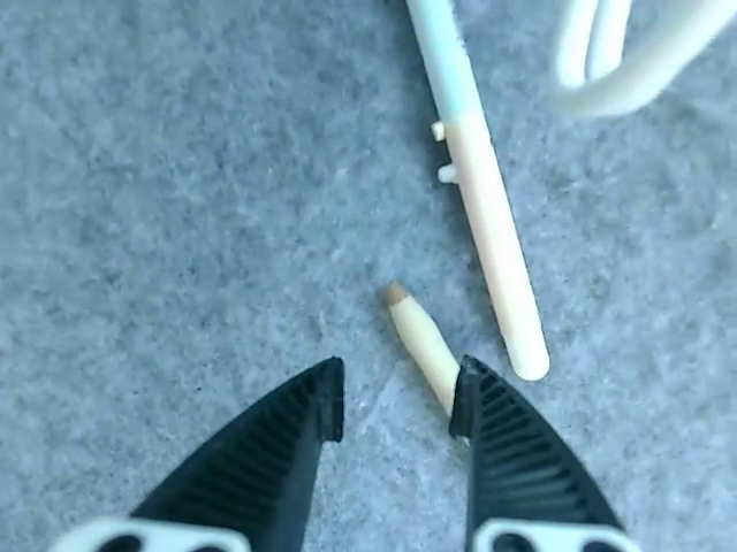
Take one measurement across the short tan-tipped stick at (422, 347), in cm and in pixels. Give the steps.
Real span: about 1.1 cm
Edges: (411, 355), (441, 336)
Span in the image = sqrt((441 - 411)^2 + (355 - 336)^2) = 36 px
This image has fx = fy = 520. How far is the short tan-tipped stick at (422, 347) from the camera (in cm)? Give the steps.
Depth = focal length * real span / span in the image = 520 * 1.1 / 36 = 15.9 cm
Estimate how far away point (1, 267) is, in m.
0.149
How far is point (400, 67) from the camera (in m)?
0.151
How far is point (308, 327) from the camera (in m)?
0.158
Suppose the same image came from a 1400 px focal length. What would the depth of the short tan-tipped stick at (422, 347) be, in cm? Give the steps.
Depth = focal length * real span / span in the image = 1400 * 1.1 / 36 = 42.8 cm
